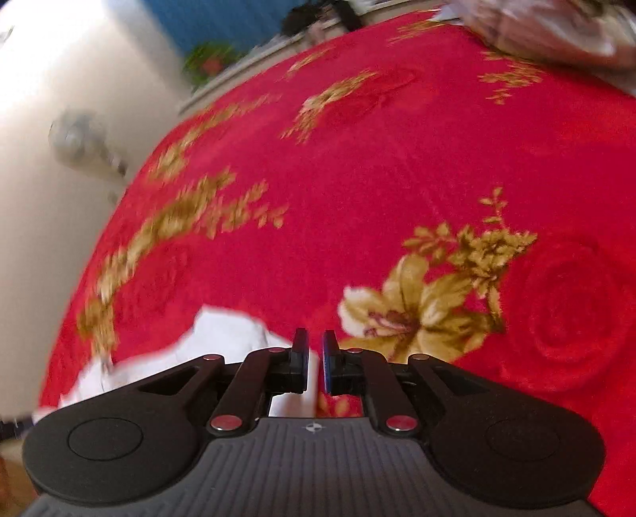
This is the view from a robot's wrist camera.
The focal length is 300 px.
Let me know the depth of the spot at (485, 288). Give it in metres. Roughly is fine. 0.22 m
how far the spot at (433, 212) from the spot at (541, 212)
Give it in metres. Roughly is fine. 0.12 m
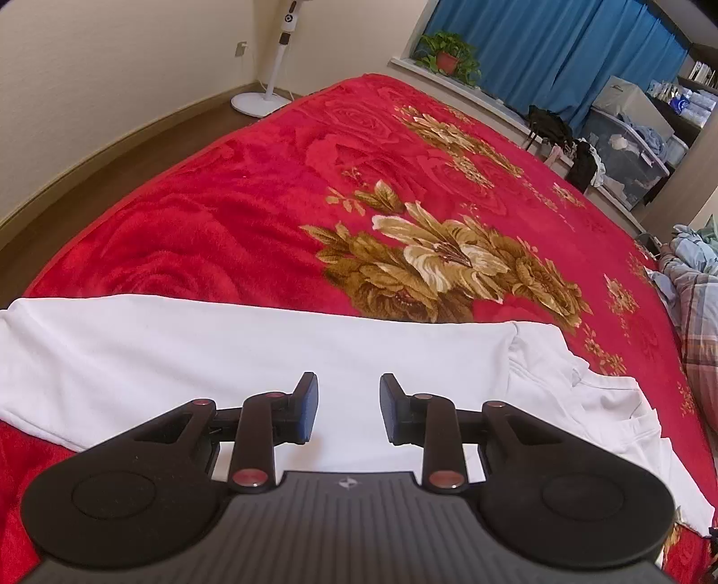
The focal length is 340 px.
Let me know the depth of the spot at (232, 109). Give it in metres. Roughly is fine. 1.53 m
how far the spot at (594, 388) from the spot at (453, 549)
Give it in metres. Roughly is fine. 0.43 m
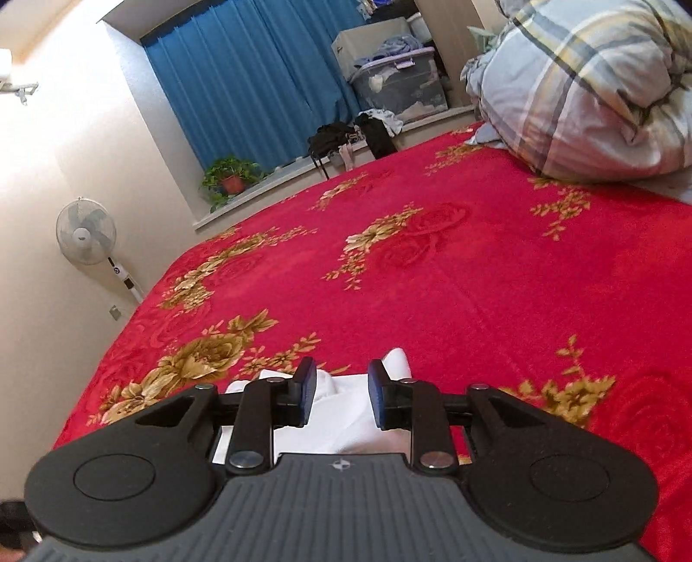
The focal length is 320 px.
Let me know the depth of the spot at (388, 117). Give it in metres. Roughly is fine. 1.75 m
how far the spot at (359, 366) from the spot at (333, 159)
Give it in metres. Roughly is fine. 1.70 m
